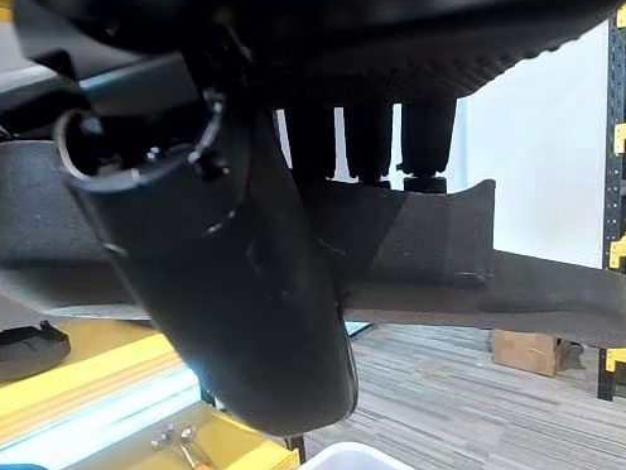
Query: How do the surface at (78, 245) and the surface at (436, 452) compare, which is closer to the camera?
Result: The surface at (78, 245) sits closer.
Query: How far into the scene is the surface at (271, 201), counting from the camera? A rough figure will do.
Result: 7 centimeters from the camera.
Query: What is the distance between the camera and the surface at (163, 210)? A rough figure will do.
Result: Approximately 6 centimeters.
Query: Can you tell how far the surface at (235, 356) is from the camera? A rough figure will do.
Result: Maybe 8 centimeters.
